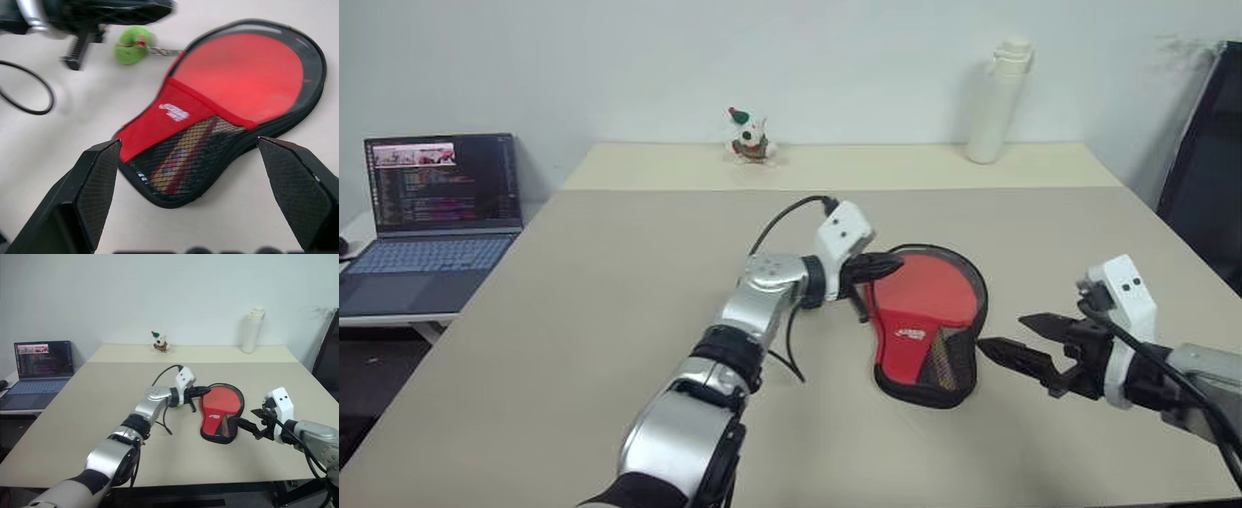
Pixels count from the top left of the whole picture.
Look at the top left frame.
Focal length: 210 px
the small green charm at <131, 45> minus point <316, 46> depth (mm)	74
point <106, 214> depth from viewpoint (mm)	81
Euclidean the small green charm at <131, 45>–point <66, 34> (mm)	120
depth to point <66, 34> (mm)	211
